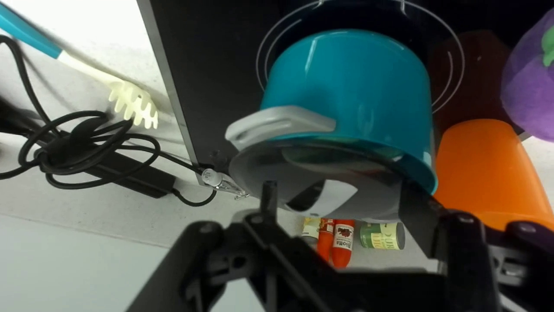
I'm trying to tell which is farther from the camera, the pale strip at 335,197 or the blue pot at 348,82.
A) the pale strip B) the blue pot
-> A)
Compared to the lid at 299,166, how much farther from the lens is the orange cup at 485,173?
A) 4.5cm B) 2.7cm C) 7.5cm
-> A)
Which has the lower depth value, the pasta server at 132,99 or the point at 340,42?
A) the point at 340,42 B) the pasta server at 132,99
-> A)
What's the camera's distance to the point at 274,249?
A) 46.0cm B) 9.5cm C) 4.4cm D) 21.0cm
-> B)
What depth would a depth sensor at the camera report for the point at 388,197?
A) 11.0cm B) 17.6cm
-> B)
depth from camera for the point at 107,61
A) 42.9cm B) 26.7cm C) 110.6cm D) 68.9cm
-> B)
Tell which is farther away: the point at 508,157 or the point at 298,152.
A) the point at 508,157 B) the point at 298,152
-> A)
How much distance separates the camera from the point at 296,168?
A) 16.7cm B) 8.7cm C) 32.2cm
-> A)
